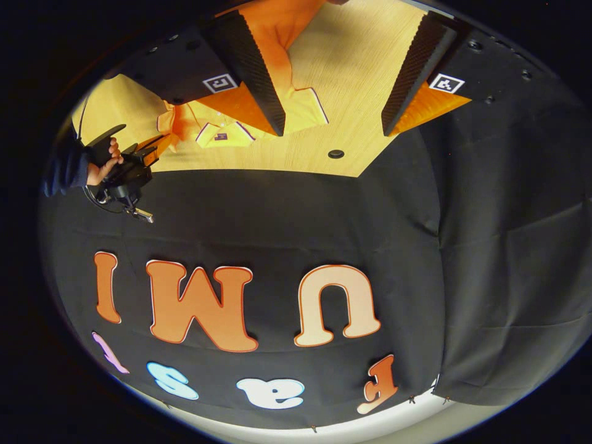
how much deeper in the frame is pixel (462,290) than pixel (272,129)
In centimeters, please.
Roughly 36.9 centimeters farther from the camera.

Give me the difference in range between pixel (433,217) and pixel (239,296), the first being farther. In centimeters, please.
Pixel (433,217) sits 9.1 centimeters further back.

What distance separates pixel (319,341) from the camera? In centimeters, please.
54.3 centimeters.

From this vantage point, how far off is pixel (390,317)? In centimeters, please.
I'd estimate 61.7 centimeters.

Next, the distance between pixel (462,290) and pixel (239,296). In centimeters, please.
Around 80.1 centimeters.

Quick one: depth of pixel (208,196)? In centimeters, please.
Roughly 65.4 centimeters.

